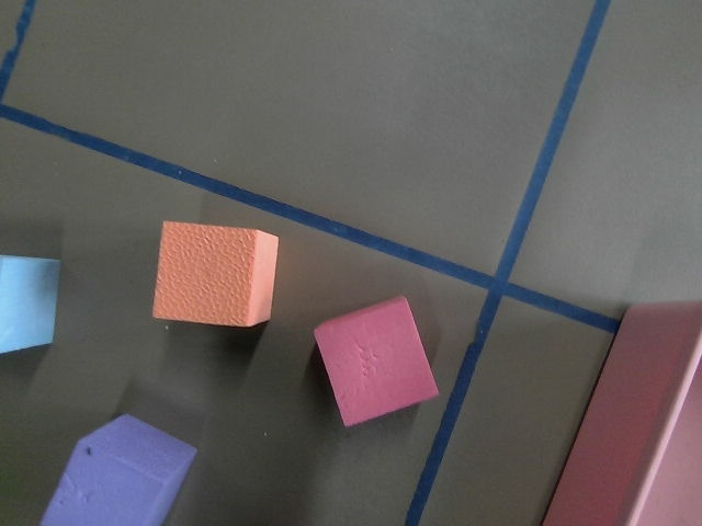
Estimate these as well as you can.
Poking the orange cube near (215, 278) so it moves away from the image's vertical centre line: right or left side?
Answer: right
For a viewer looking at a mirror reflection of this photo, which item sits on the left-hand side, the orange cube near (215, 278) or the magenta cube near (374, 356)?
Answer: the magenta cube
